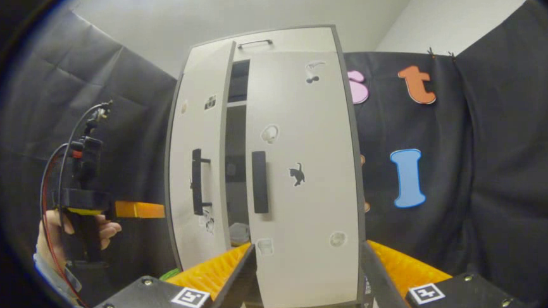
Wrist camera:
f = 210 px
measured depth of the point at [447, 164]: 713 mm.
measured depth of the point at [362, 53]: 958 mm.
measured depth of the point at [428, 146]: 767 mm.
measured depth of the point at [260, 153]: 495 mm.
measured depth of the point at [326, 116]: 478 mm.
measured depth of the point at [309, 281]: 406 mm.
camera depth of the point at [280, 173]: 479 mm.
